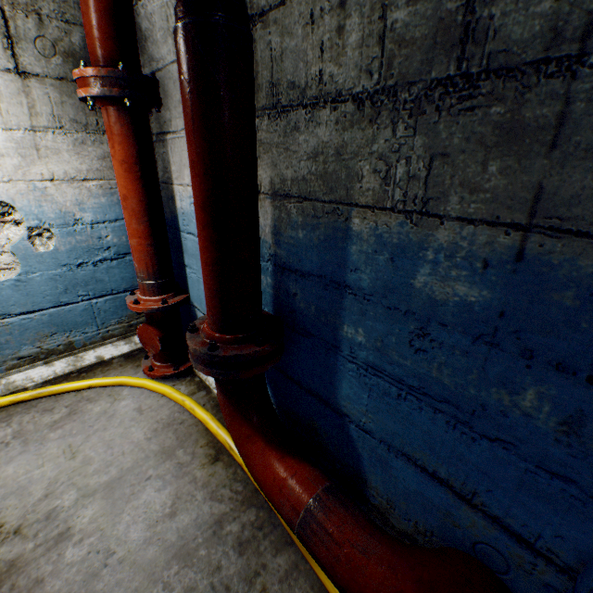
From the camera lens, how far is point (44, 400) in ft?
7.71

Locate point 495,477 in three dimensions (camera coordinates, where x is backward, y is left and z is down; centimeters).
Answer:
(-97, -65, 59)

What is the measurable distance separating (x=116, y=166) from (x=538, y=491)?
2658mm

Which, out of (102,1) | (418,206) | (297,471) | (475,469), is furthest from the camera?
(102,1)

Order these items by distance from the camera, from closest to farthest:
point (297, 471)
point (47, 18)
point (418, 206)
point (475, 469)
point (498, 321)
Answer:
point (498, 321), point (418, 206), point (475, 469), point (297, 471), point (47, 18)

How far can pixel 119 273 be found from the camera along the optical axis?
2750mm

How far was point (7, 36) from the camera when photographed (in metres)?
1.86

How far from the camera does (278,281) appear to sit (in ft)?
5.09

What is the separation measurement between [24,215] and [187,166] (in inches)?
52.8

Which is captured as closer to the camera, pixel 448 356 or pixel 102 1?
pixel 448 356

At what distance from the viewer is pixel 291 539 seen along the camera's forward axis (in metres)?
1.50

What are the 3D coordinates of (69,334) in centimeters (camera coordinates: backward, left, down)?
(-262, 200, 34)

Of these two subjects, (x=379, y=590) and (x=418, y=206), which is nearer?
(x=418, y=206)

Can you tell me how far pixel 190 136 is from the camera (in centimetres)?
110

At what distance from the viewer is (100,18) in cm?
165

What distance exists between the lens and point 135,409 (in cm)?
228

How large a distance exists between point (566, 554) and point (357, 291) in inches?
39.6

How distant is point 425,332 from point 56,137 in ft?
9.23

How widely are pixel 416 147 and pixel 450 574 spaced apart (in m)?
1.46

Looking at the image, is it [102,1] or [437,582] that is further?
[102,1]

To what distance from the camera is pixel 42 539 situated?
1.48 m

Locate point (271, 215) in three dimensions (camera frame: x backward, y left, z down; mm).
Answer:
(-1455, 125, -398)

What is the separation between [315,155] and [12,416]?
2.81 meters
